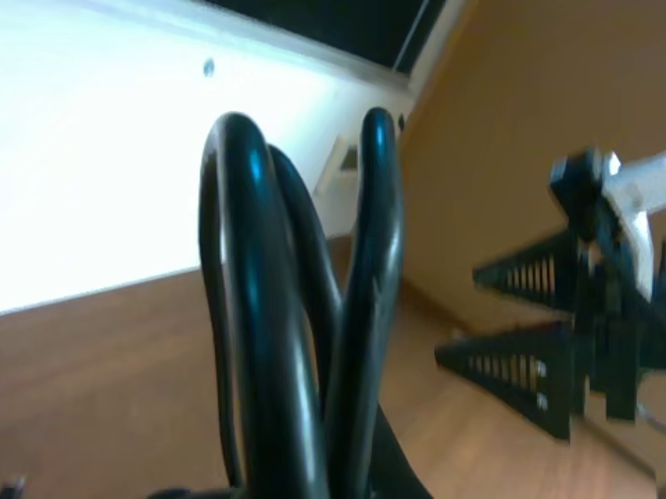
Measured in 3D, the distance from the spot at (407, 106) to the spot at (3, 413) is 0.878 m.
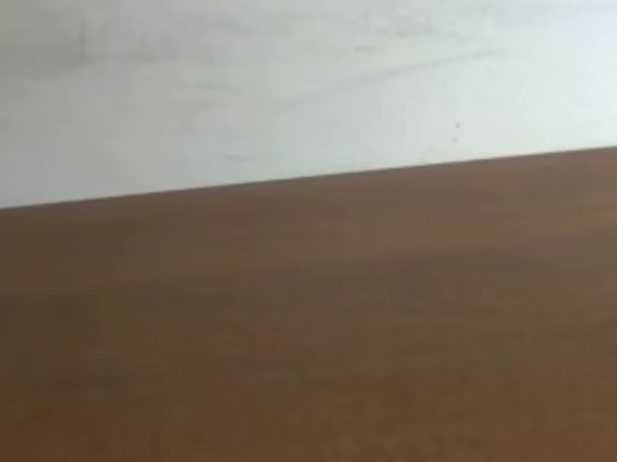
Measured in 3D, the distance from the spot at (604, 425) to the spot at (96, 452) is 0.248 m.
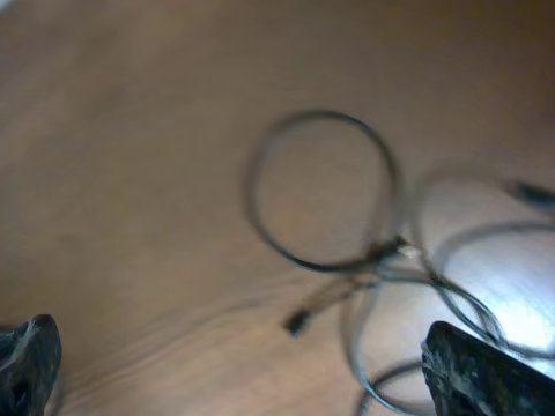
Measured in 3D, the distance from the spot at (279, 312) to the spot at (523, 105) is 0.292 m.
